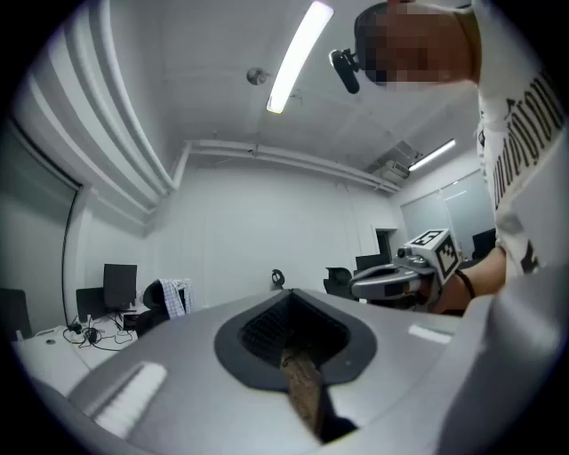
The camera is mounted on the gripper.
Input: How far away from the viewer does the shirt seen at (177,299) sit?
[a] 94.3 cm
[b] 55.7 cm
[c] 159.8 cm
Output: b
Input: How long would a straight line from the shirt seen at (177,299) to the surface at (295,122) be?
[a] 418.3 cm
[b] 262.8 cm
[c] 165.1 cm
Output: b
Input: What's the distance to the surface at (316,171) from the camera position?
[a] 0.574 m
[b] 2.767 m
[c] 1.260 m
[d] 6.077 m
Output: b
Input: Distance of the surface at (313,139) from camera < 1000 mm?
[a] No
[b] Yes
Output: a
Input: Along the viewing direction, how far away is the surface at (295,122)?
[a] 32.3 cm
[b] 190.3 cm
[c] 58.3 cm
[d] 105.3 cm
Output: b
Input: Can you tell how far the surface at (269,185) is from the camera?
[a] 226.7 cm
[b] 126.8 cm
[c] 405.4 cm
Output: a
